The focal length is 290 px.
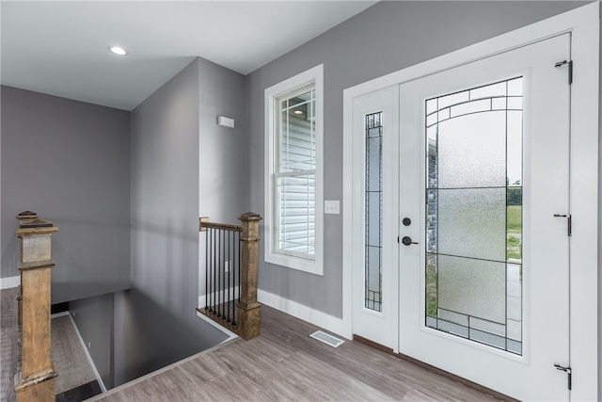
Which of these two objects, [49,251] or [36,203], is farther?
[36,203]

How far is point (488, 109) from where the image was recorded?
1.75 meters

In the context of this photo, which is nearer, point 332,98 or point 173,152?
point 332,98

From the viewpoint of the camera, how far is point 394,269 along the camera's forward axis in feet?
7.09

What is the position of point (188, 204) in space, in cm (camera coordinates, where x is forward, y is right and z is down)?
(333, -131, 4)

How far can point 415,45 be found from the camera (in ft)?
6.76

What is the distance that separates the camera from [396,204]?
2.15 meters

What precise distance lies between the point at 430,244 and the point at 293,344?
1.35 metres

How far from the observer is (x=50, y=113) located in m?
4.28

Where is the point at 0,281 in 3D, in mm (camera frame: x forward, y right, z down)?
(3928, -4133, 1099)

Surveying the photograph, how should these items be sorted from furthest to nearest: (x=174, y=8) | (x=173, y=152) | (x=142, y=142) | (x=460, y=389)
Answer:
1. (x=142, y=142)
2. (x=173, y=152)
3. (x=174, y=8)
4. (x=460, y=389)

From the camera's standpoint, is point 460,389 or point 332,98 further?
point 332,98

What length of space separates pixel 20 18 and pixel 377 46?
10.2 feet

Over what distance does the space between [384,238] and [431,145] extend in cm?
77

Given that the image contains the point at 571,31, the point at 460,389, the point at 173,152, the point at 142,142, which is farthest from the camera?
the point at 142,142

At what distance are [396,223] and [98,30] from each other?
322cm

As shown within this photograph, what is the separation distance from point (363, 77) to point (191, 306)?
2.98 meters

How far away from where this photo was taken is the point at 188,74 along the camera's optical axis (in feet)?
11.1

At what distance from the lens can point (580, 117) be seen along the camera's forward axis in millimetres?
1435

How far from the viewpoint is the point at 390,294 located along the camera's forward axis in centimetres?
219

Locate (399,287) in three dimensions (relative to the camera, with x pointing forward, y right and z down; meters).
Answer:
(2.14, 0.74, 0.65)

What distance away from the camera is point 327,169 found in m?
2.64

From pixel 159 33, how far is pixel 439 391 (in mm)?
3678
